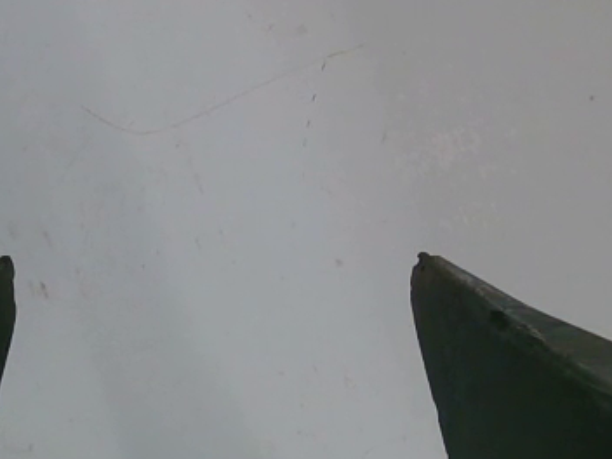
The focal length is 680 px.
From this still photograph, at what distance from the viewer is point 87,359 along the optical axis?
15.02 inches

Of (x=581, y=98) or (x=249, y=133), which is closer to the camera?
(x=249, y=133)

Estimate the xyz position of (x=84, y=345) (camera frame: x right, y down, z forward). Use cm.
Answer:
(-12.8, 6.6, 38.0)

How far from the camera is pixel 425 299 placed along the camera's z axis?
14.4cm

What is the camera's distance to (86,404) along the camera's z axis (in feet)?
1.261

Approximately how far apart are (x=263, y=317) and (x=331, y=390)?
0.061 m

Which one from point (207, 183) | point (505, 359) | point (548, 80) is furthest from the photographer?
point (548, 80)

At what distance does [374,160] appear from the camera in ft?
1.311

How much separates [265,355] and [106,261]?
108 mm

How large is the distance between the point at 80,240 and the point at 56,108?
0.076 m

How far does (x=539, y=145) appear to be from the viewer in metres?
0.417

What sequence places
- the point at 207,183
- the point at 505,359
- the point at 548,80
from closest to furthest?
the point at 505,359 → the point at 207,183 → the point at 548,80

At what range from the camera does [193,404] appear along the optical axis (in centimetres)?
39.6

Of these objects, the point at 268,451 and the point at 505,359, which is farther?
the point at 268,451

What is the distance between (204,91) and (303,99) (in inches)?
2.26

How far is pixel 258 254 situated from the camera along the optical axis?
1.289 ft

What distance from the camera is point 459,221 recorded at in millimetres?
413

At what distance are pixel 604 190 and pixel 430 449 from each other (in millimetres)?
188

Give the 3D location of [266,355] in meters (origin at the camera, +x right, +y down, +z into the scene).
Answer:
(-0.024, 0.073, 0.401)

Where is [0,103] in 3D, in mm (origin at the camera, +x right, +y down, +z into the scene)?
(-171, -71, 356)

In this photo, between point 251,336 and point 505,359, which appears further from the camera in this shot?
point 251,336

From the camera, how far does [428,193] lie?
0.408m

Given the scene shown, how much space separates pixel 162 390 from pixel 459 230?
199 millimetres
